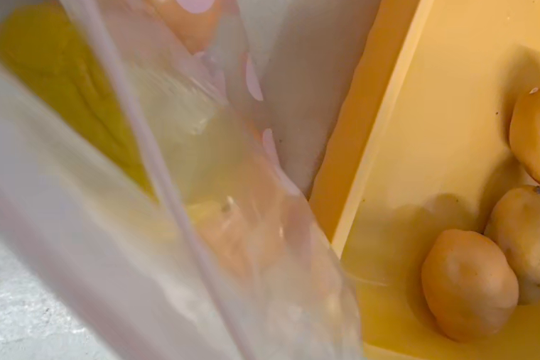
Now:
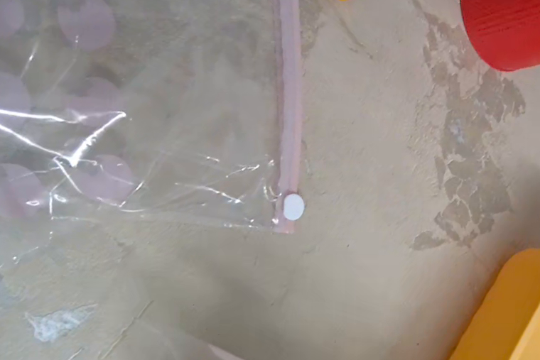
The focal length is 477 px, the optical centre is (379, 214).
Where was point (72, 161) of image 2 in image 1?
out of view
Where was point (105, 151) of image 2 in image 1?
out of view
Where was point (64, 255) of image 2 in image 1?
out of view
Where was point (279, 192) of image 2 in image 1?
out of view
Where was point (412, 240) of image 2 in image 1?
out of view
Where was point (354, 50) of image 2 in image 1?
out of view
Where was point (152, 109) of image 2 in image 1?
out of view
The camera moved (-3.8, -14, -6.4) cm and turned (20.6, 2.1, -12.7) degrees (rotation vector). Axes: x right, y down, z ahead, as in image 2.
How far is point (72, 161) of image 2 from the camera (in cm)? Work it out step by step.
Match in image 1: out of view, so can't triangulate
Estimated depth ≈ 24.2 cm
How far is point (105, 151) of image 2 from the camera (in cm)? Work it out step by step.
Match in image 1: out of view, so can't triangulate
Estimated depth ≈ 25.0 cm
